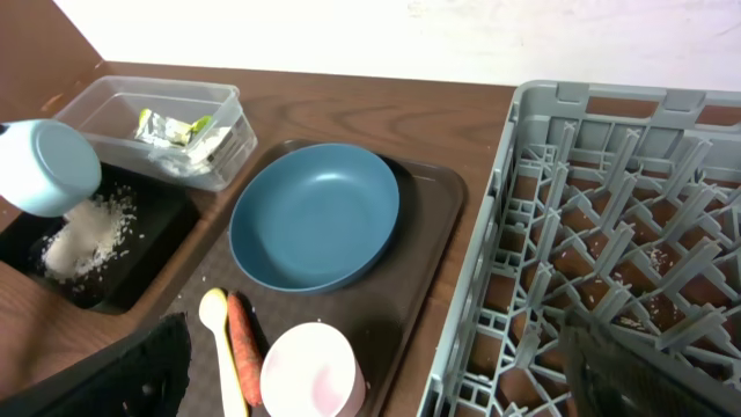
EE vertical move in image to aim at the pink cup	Down
the pale yellow spoon fingertip range	15 in
fingers to the pink cup forward along the gripper's pointing direction	5 in
the pink cup side relative to gripper (left/right)	Left
